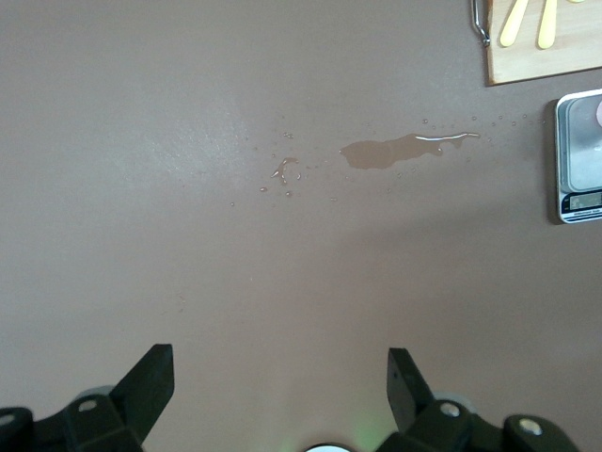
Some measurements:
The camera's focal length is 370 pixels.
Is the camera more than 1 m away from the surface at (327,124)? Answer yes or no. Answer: No
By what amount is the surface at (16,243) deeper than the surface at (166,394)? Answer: 0.476 m.
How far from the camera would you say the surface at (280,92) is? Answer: 0.575 m from the camera.
